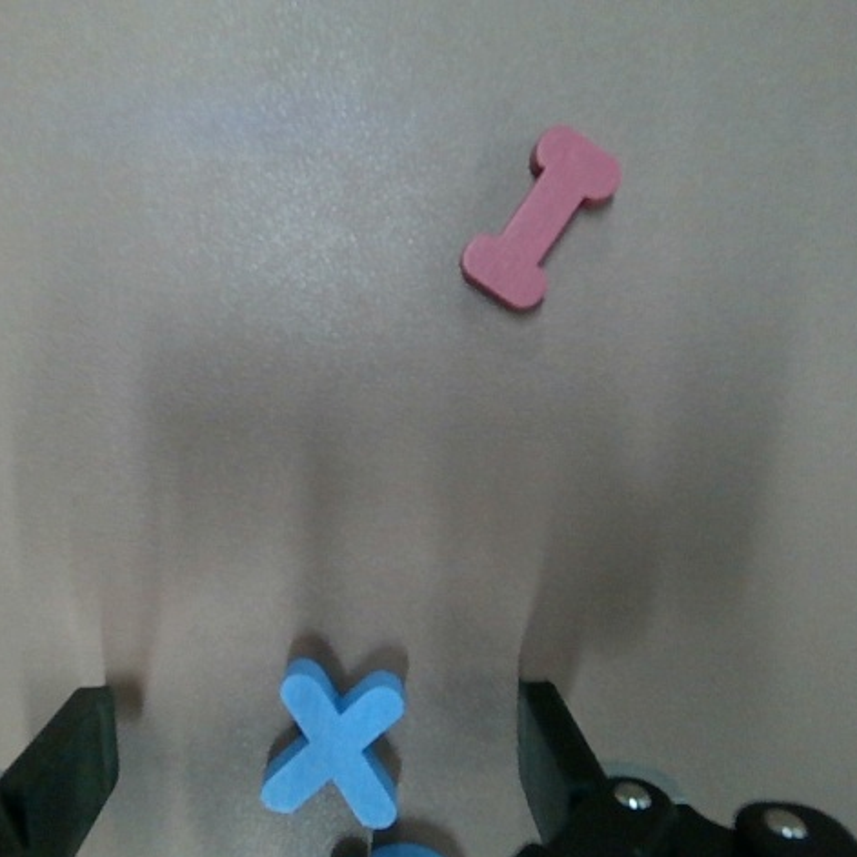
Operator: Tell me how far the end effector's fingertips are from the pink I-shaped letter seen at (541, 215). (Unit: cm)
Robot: about 11.5 cm
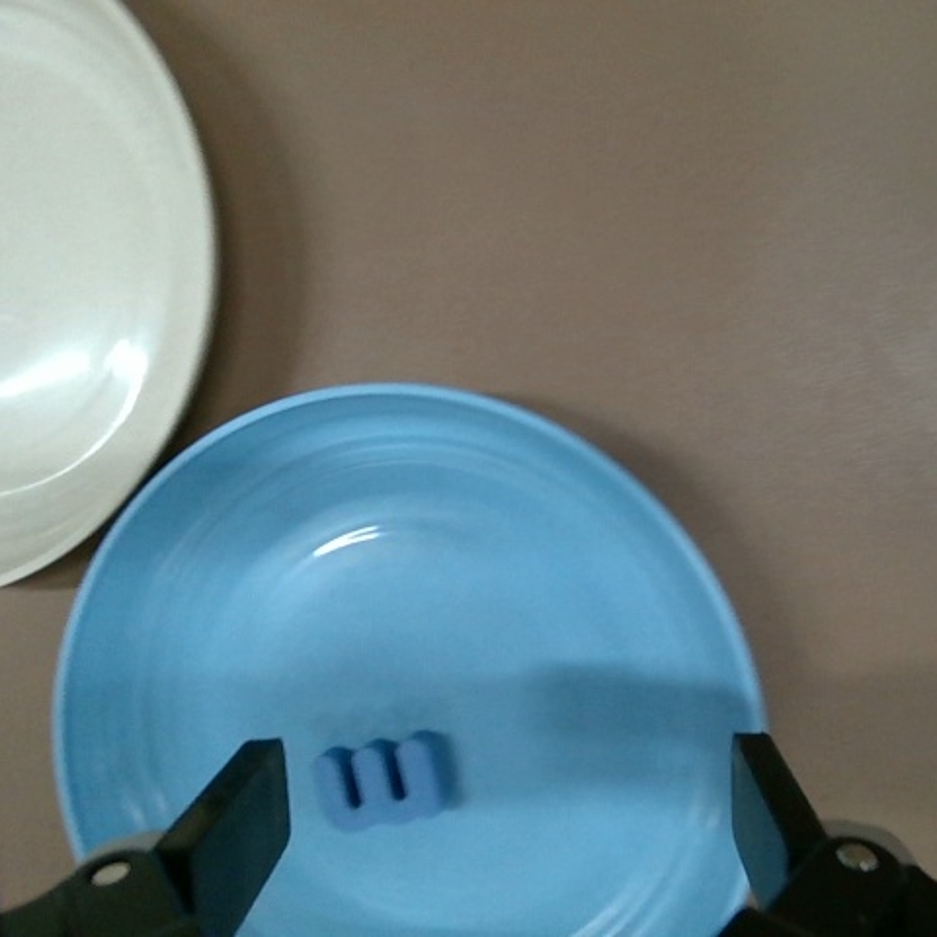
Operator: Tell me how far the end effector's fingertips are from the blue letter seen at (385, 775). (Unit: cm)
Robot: about 7.3 cm
